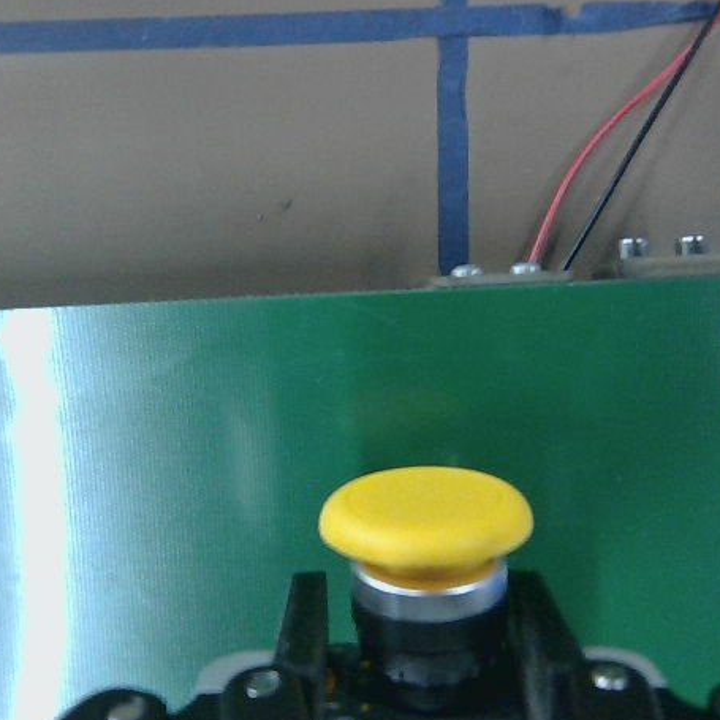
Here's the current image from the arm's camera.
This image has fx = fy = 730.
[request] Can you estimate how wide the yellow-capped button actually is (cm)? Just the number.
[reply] 4
